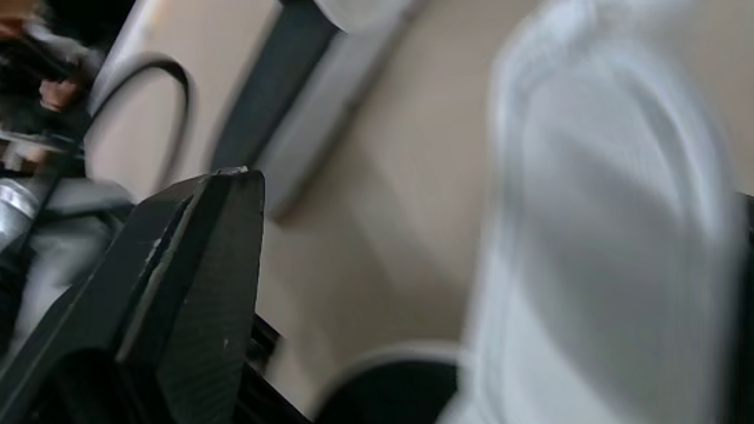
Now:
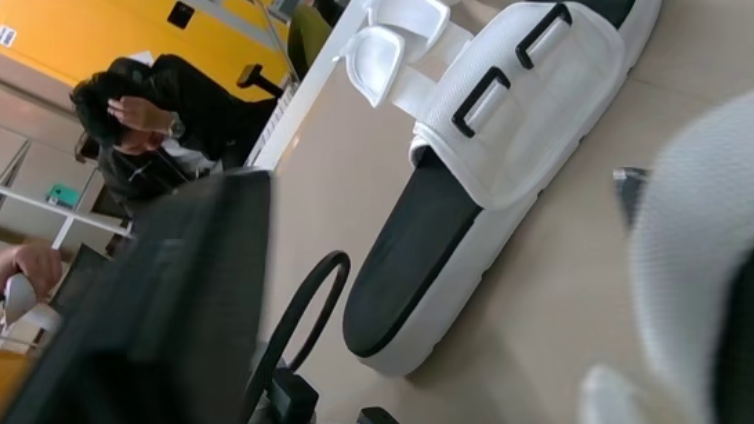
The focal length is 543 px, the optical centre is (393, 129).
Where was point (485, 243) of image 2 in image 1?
[349, 72]
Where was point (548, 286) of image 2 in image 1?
[412, 108]
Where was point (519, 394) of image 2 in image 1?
[381, 216]
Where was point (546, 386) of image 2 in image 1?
[406, 203]
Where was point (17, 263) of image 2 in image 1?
out of view
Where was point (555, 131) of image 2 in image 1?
out of view
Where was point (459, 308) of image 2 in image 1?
[324, 143]
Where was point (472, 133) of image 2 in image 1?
out of view
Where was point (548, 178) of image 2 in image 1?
[416, 0]
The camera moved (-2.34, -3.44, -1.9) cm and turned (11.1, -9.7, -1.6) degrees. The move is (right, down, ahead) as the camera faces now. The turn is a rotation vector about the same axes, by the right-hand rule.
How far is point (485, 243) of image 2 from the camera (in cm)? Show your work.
Same point in image 1: (349, 72)
Lens distortion: small
With the camera's turn undone = (349, 72) rotated by (-11.1, 9.7, 1.6) degrees = (442, 178)
Parallax in y = 178 − 243 = -65 px
Pixels from centre = 178 − 129 = 49 px
Depth = (focal length × move down − pixels from centre × move ahead) ÷ parallax = (543 × (-3.44) − 49 × (-1.9)) ÷ (-65) = (-1867.92 − (-93.1)) ÷ (-65) = -1774.82 ÷ (-65) = 27.3 cm
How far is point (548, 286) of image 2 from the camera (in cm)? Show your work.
Same point in image 1: (412, 108)
Lens distortion: small
With the camera's turn undone = (412, 108) rotated by (-11.1, 9.7, 1.6) degrees = (506, 217)
Parallax in y = 217 − 286 = -69 px
Pixels from centre = 217 − 129 = 88 px
Depth = (focal length × move down − pixels from centre × move ahead) ÷ parallax = (543 × (-3.44) − 88 × (-1.9)) ÷ (-69) = (-1867.92 − (-167.2)) ÷ (-69) = -1700.72 ÷ (-69) = 24.6 cm
